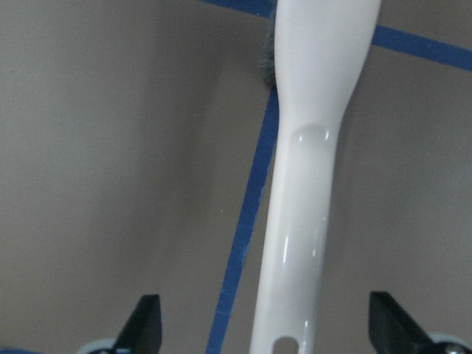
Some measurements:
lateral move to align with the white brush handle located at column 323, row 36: right 2.0 cm
